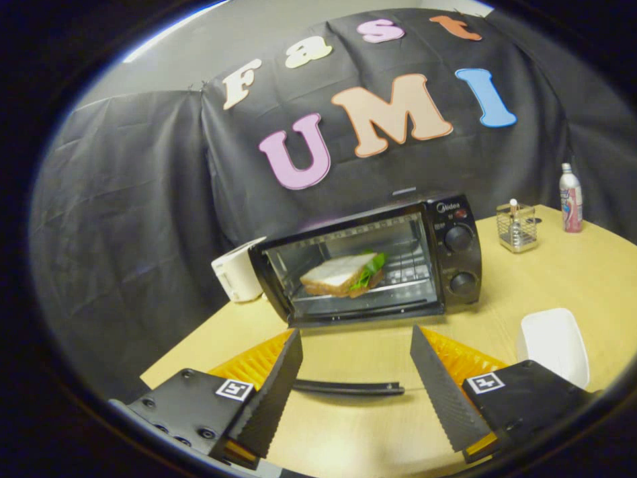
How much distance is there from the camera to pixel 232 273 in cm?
64.4

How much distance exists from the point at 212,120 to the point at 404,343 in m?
1.31

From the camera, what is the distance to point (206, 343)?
1.468ft

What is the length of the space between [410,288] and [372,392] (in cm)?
21.2

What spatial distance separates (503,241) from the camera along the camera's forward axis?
39.0cm

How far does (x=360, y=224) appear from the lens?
29.1cm

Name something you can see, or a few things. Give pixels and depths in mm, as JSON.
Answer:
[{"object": "black toaster oven", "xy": [459, 247], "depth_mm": 232}, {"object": "long black handle", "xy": [348, 387], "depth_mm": 178}]

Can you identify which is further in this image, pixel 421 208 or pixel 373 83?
pixel 373 83

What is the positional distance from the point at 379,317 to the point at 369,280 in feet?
0.24

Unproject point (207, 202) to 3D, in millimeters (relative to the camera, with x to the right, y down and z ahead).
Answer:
(-550, -206, 965)

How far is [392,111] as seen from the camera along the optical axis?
2.006 ft

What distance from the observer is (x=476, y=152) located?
0.55 m

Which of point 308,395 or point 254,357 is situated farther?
point 308,395

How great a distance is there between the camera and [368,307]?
0.35 meters

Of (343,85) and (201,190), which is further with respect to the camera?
(201,190)

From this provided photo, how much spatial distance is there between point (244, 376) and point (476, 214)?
0.82 metres

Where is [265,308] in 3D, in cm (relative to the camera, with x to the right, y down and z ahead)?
(-15.6, 22.0, 57.7)

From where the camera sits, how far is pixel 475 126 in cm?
51.1
